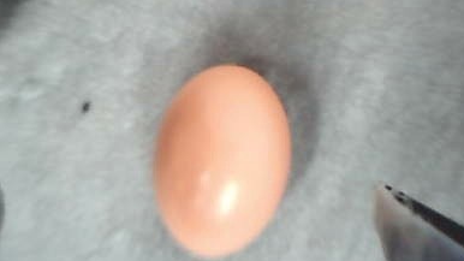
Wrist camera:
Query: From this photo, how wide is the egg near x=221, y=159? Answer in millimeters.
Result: 41 millimeters
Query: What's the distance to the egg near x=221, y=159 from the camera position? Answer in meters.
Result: 0.155 meters
